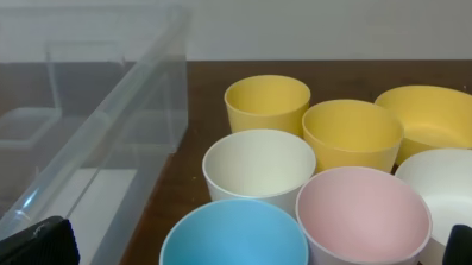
As viewed by the camera, the gripper fingers sit, relative to the blue cup @ (233, 256), on the right.
The pink cup @ (364, 221) is placed, relative to the blue cup @ (233, 256), to the right in this shot.
